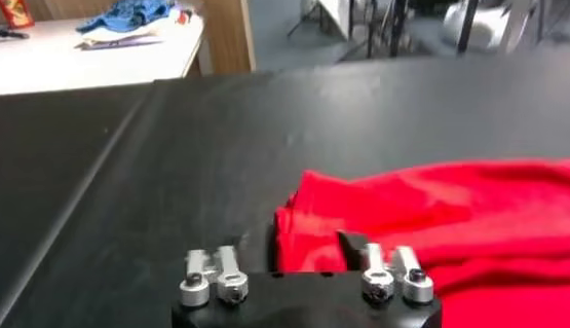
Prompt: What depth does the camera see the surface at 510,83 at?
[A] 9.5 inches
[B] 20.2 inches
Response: B

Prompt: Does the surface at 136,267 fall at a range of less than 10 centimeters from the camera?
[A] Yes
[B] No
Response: B

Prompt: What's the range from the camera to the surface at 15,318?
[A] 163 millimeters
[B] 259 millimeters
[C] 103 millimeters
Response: B

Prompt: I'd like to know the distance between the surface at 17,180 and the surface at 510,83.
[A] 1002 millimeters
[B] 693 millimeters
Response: B

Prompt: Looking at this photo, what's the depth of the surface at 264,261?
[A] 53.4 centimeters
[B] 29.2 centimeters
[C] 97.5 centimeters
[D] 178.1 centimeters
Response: B

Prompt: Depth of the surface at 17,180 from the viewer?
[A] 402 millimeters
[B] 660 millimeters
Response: A

